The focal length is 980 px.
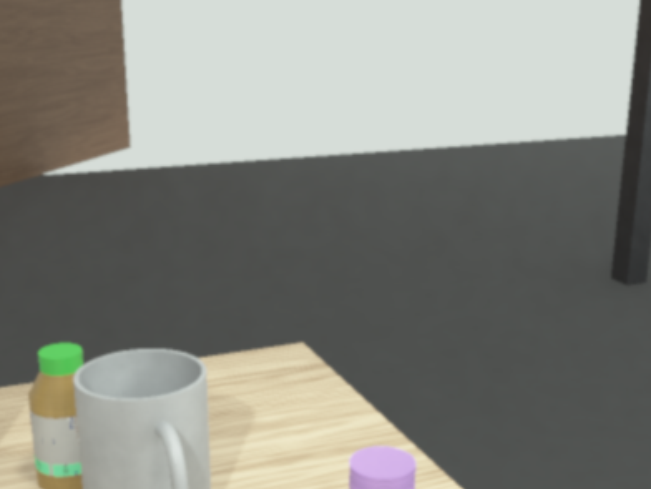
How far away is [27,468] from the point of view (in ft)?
2.457

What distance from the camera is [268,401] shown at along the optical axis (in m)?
0.866

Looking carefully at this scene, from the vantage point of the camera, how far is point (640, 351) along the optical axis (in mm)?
2693

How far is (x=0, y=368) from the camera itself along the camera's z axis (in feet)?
8.422

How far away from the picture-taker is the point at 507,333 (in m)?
2.827
